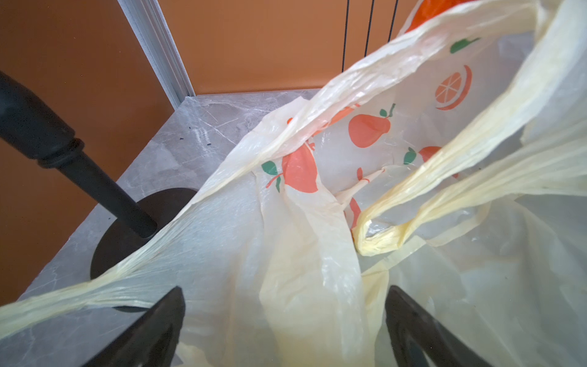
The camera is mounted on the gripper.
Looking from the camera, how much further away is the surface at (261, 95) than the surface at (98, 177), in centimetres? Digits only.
25.3

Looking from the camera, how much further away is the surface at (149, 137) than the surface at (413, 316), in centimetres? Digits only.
28.0

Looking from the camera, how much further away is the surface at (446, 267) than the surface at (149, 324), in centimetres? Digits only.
9.9

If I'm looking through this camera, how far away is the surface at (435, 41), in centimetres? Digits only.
9.6

